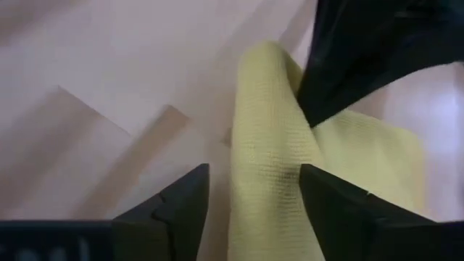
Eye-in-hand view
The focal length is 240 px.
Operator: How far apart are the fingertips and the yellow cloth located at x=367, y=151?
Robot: 0.102 m
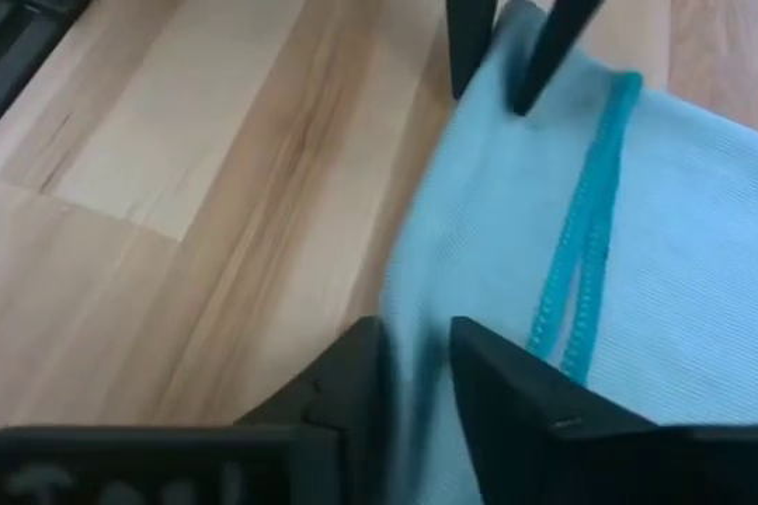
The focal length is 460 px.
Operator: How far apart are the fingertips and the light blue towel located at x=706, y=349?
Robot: 0.085 m
